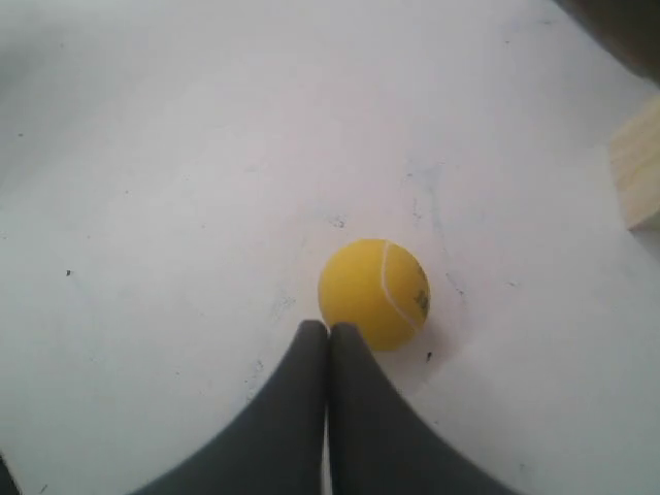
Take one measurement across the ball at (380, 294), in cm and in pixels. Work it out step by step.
Physical size ~ 5.9 cm
Endpoints: (326, 265), (426, 319)
Size in the image = sqrt((426 - 326)**2 + (319 - 265)**2) = 114 px
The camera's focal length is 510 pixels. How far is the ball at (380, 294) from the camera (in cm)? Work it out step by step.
Distance from the camera = focal length * physical size / size in the image = 510 * 5.9 / 114 = 26.4 cm
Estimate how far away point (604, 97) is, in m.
0.353
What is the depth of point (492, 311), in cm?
30.1
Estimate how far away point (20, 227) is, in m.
0.325
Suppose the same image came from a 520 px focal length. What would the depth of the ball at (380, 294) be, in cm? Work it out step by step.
Distance from the camera = focal length * physical size / size in the image = 520 * 5.9 / 114 = 26.9 cm
